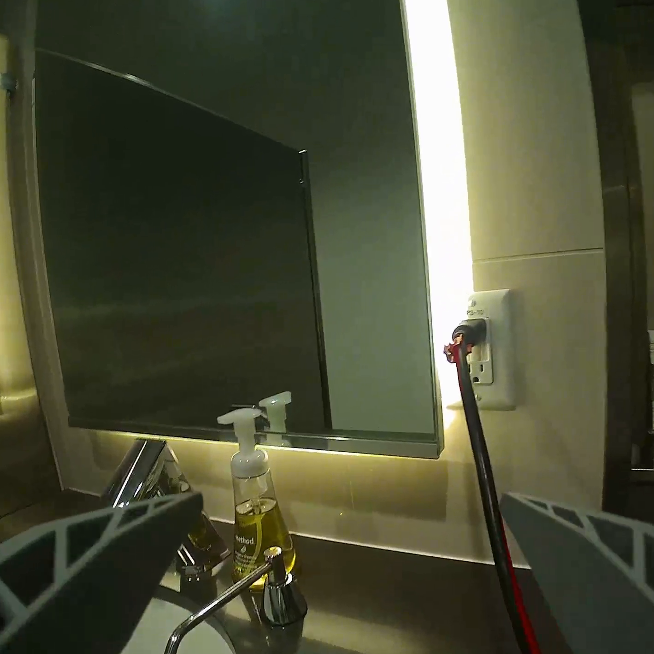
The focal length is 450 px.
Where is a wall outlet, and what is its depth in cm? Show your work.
Location: (491, 362)
Edge pixels: (487, 290), (492, 409)
Size in pixels = sqrt((492 - 487)**2 + (409 - 290)**2) = 119 px
Physical size ~ 12.1 cm
Distance = focal length * physical size / size in pixels = 450 * 12.1 / 119 = 45.8 cm
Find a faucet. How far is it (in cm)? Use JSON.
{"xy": [282, 606], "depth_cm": 44.0}
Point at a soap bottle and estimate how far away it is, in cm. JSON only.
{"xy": [262, 530], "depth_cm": 49.9}
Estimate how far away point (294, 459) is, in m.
0.586
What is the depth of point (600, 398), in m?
0.416
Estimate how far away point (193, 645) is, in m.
0.441
